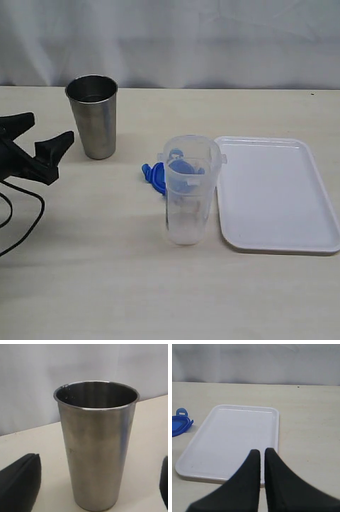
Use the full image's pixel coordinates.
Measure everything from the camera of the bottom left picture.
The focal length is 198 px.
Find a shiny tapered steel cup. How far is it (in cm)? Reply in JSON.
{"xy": [96, 446], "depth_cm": 19.2}
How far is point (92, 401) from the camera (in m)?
0.251
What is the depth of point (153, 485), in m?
0.288
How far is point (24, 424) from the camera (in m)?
0.432
